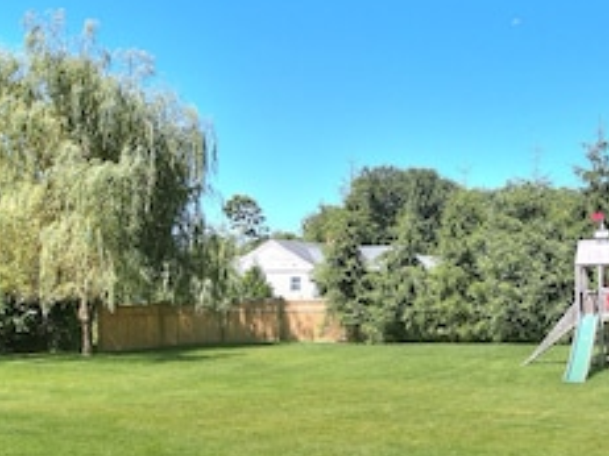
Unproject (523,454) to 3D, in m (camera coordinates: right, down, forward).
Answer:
(1.90, 1.97, 7.47)

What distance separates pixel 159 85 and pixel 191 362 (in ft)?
24.6

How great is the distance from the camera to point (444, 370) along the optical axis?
660 inches

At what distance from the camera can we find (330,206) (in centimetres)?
6879

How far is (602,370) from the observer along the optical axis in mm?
15999

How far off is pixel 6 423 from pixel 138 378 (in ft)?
22.9

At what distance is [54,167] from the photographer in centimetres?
2167

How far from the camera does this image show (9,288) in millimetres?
21515

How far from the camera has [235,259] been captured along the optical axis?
82.5 ft

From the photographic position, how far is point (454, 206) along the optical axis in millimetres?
27932

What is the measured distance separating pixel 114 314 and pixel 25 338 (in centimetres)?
234

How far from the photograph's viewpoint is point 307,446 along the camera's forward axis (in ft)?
26.0

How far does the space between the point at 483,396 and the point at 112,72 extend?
14392 mm

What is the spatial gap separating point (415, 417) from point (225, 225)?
15450 millimetres

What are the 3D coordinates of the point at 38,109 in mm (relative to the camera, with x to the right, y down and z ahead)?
(-6224, -2761, 21988)

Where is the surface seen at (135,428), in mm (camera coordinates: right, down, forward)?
(-1683, 2046, 9120)

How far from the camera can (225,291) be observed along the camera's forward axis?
24675 millimetres
